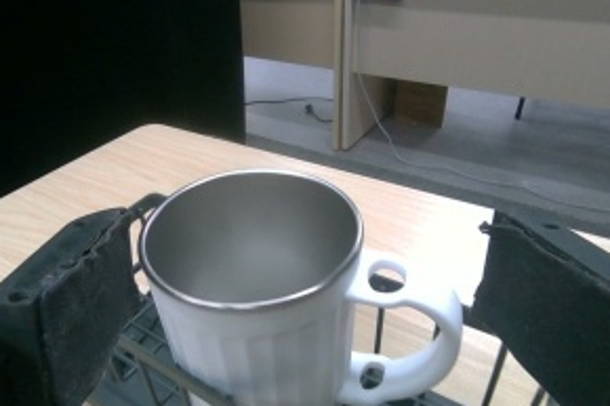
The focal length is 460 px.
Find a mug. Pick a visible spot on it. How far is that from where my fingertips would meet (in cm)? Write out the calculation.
Where the fingertips would meet: at (300, 226), depth ≈ 11.2 cm
Mug: at (257, 264), depth ≈ 22.9 cm
Ahead = object depth - fingertip depth = 22.9 - 11.2 = 11.7 cm
Right of the fingertips ≈ -1.2 cm
Down from the fingertips ≈ 2.6 cm
Distance = √(ahead² + right² + down²) = √(11.7² + (-1.2)² + 2.6²) = 12.0 cm
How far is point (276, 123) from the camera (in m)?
2.166
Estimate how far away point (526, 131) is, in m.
1.950
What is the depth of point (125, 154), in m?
0.573
